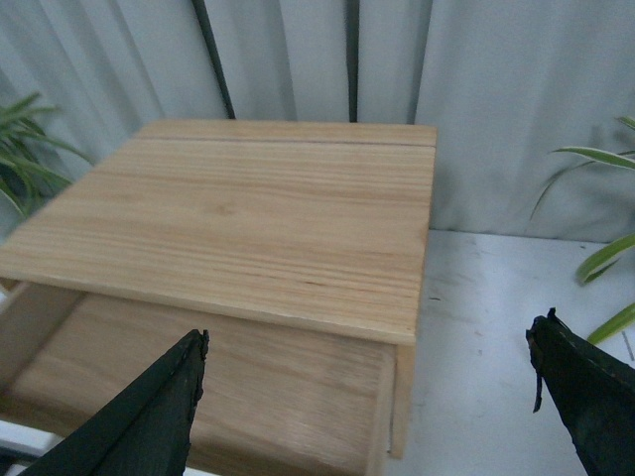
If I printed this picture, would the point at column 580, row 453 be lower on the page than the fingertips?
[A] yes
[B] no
[A] yes
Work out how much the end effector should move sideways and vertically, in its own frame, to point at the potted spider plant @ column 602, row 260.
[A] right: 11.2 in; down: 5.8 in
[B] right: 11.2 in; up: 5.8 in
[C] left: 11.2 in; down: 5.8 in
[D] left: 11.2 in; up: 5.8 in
[A] right: 11.2 in; down: 5.8 in
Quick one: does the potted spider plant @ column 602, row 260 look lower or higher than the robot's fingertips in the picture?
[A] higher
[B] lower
[A] higher
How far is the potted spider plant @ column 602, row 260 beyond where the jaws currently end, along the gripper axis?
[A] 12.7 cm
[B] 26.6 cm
[B] 26.6 cm
